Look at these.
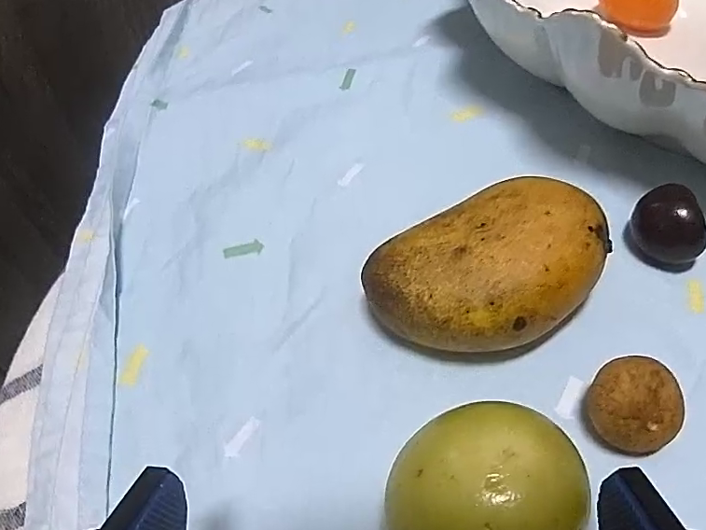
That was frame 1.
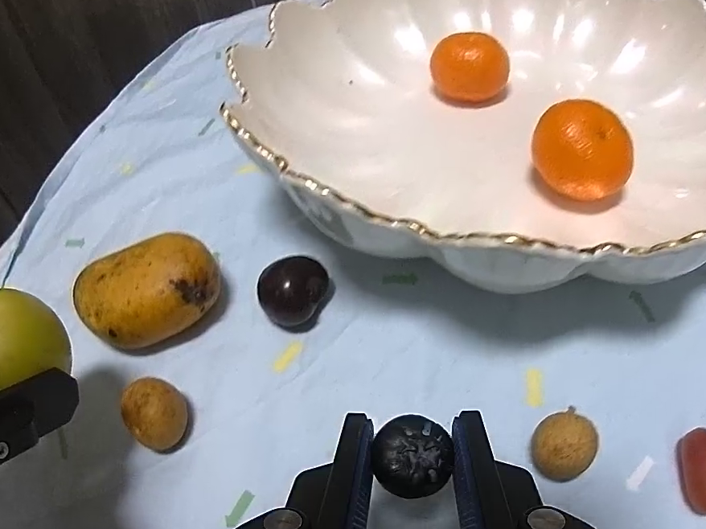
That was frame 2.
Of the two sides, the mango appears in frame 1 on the right.
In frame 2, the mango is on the left.
